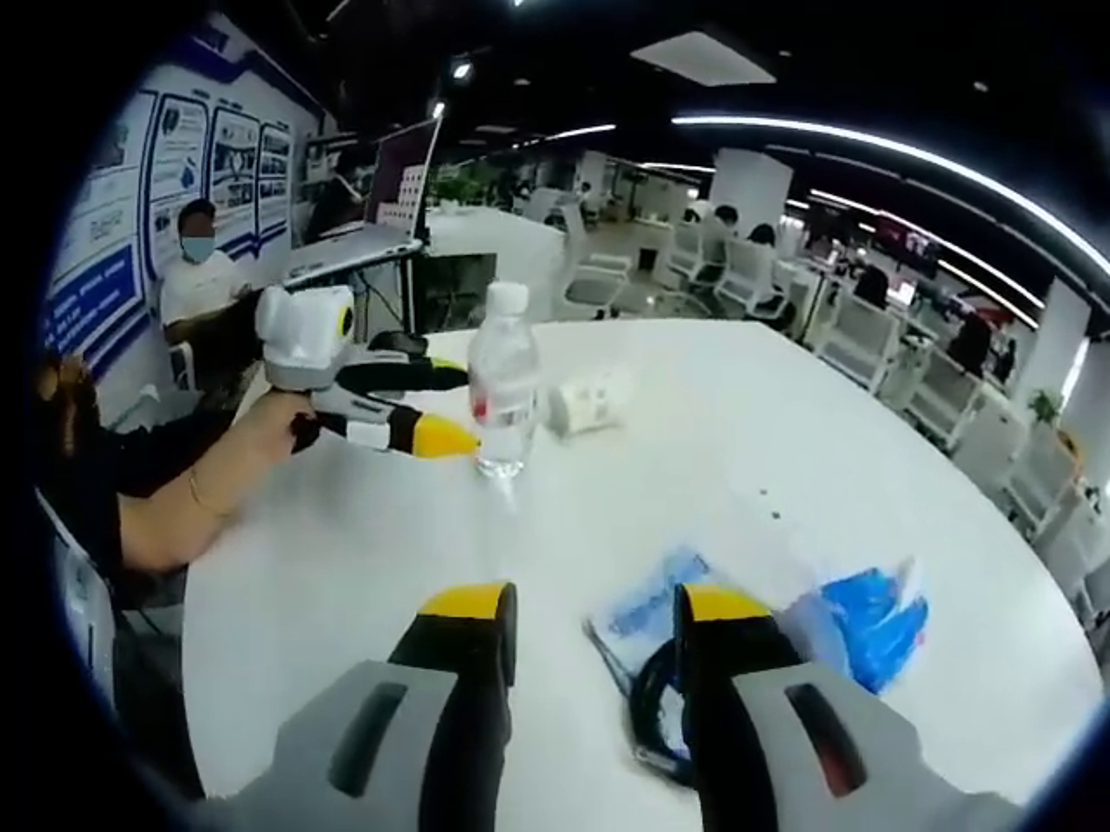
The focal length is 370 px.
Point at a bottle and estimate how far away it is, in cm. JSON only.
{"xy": [503, 347], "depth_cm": 26.9}
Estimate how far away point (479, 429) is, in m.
0.31
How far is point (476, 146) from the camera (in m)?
3.86
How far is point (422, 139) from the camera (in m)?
0.47
